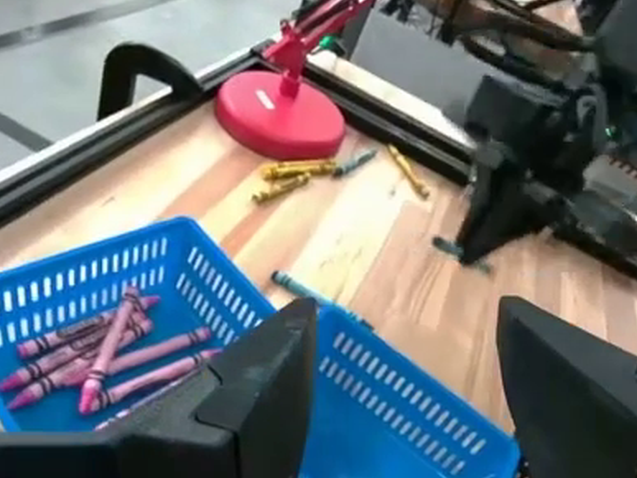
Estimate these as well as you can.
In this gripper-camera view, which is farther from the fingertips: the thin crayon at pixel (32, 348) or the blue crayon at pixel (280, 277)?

the blue crayon

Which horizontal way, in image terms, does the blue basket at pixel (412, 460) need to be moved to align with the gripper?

left

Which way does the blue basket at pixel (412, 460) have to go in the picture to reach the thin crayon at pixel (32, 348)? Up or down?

up

